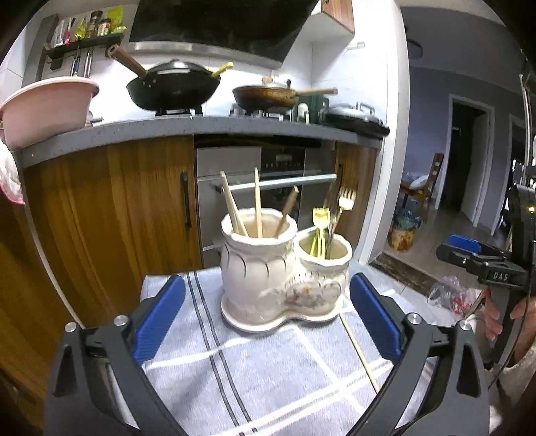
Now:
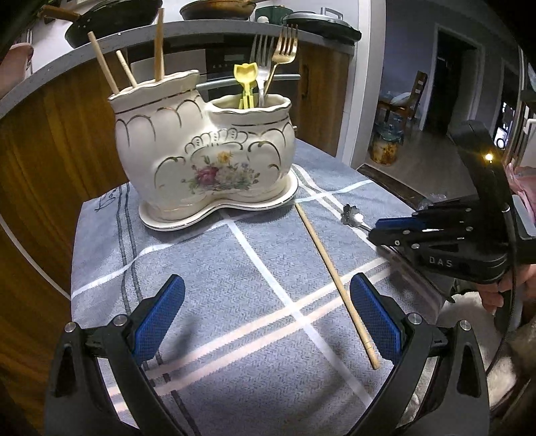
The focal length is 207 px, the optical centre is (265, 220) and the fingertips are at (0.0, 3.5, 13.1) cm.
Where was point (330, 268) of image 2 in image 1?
[362, 359]
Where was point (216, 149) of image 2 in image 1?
[302, 285]
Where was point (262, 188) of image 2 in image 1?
[323, 307]
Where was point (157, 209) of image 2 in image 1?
[245, 315]
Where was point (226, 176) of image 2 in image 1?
[302, 301]
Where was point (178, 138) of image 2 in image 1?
[282, 278]
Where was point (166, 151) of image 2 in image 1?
[272, 285]
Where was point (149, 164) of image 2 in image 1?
[258, 292]
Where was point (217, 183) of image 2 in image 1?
[295, 304]
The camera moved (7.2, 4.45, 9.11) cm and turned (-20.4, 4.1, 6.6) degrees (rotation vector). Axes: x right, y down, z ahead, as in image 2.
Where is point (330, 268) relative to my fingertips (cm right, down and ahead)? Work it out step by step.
Same point in image 1: (362, 359)
Lens distortion: too large to triangulate
Estimated depth ≈ 17.9 cm
Right of the camera ≈ 6.0 cm
Down from the camera ≈ 4.4 cm
Offset = (right, down, depth) − fingertips = (6.0, 4.4, 17.9) − (0.0, 3.5, 13.1) = (6.0, 0.9, 4.8) cm
Between the fingers? no
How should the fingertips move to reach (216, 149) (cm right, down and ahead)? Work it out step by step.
Same point in image 1: (302, 285)
Lens distortion: too large to triangulate
Estimated depth ≈ 16.3 cm
Right of the camera ≈ -4.1 cm
Down from the camera ≈ -5.9 cm
Offset = (right, down, depth) − fingertips = (-4.1, -5.9, 16.3) − (0.0, 3.5, 13.1) = (-4.1, -9.4, 3.2) cm
Between the fingers? no
